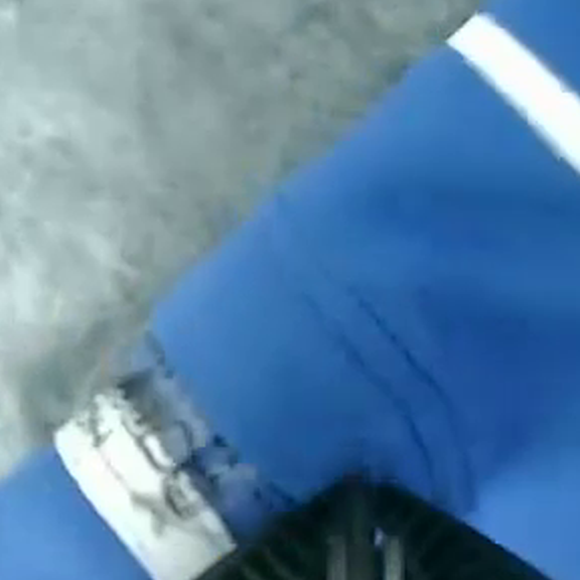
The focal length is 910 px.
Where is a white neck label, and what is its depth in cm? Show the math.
Position in the image: (139, 474)
Edge pixels: (105, 520), (184, 455)
Size in the image = √((184 − 105)² + (520 − 455)²) = 102 px
Physical size ≈ 1.3 cm
Depth = focal length × physical size ÷ size in the image = 910 × 1.3 ÷ 102 = 11.6 cm
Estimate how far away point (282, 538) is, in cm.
11.2
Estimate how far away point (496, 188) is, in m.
0.11
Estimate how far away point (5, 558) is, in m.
0.11
